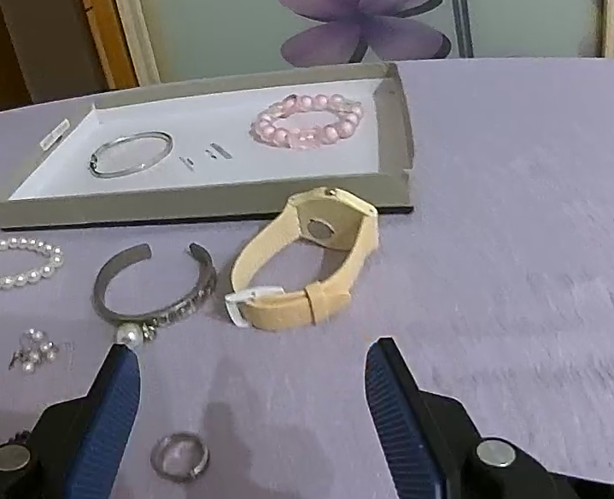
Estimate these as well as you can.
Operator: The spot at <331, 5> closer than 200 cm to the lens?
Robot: Yes
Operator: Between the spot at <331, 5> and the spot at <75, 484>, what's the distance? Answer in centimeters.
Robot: Roughly 83.2 cm
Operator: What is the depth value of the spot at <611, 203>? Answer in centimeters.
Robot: Roughly 28.2 cm
